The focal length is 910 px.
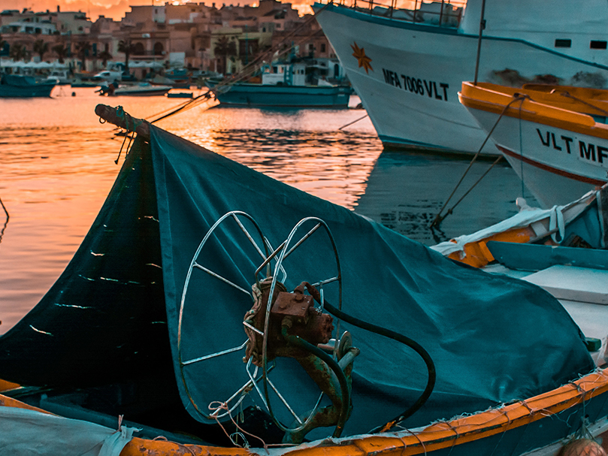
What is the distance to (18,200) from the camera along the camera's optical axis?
778 inches

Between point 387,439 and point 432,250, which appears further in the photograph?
point 432,250

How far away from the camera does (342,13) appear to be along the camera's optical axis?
29.1 metres

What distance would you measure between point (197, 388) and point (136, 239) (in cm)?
96

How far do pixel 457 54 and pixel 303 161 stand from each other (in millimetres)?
5586

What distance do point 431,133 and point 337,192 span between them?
8.74 m

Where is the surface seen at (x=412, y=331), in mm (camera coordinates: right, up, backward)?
(661, -635, -5648)

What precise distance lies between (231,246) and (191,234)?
0.25 m

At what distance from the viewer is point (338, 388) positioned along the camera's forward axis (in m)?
4.46

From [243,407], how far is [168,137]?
147 centimetres

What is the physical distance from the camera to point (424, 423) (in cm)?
499

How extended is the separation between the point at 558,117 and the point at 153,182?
11382 millimetres

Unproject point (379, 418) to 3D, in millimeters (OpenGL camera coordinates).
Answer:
(400, -1019, -4905)

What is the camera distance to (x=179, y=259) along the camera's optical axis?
4641 mm

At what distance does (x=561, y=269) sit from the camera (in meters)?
9.51

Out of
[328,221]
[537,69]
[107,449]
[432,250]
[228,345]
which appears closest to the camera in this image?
[107,449]

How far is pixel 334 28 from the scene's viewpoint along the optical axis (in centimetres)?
3059

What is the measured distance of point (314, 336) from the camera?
4200 mm

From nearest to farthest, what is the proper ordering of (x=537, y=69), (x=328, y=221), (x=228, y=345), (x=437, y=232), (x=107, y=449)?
(x=107, y=449) < (x=228, y=345) < (x=328, y=221) < (x=437, y=232) < (x=537, y=69)

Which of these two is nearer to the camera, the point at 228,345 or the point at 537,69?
the point at 228,345

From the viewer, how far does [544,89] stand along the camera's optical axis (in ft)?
84.4

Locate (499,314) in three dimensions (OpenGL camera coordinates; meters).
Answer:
(1.26, -0.56, -6.06)

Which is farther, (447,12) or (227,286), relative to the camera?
(447,12)
